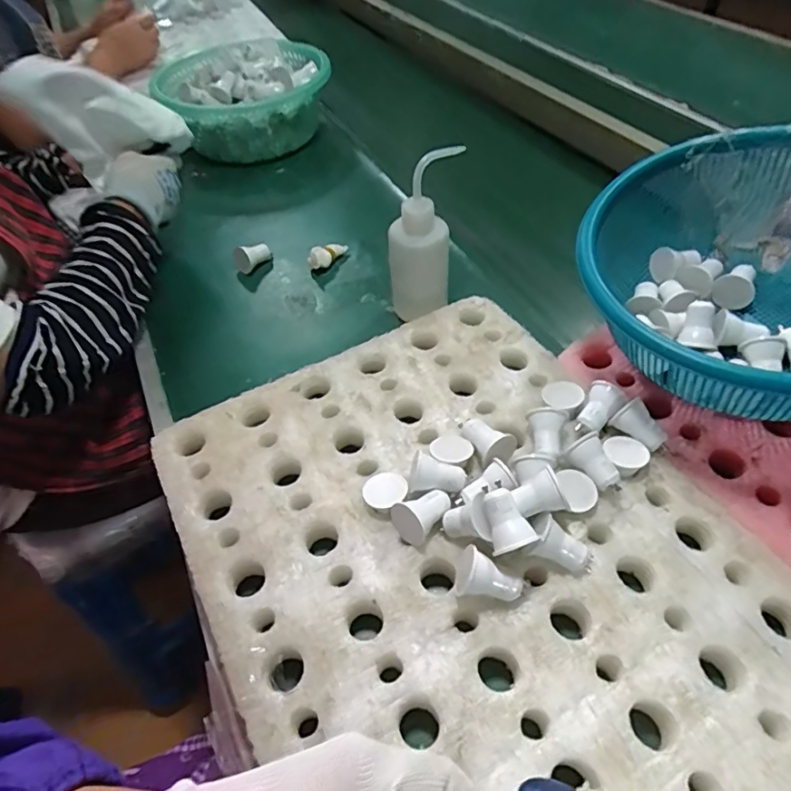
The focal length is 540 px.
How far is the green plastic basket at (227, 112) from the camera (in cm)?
86.7
